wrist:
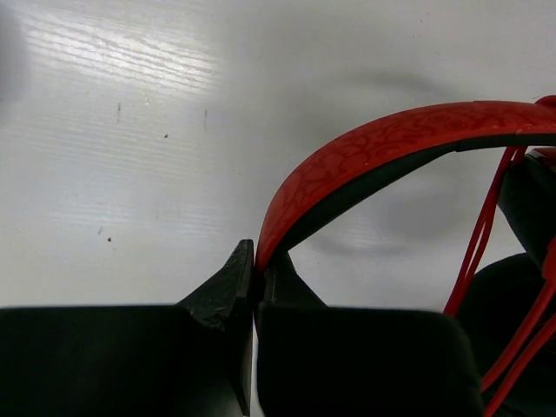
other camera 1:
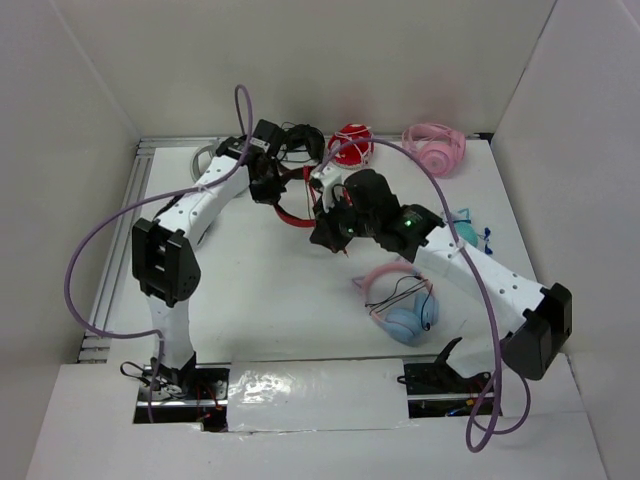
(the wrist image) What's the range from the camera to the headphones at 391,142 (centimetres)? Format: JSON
{"result_cm": 9.5}

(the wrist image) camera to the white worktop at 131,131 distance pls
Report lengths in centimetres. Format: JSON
{"result_cm": 26.1}

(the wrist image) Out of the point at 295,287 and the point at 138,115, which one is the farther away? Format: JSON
{"result": "point at 138,115"}

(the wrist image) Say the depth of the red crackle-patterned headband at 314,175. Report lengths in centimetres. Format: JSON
{"result_cm": 10.4}

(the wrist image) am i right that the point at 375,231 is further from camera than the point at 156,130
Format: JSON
{"result": true}

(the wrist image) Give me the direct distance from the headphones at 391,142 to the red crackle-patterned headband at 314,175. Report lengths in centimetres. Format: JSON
{"result_cm": 2.4}

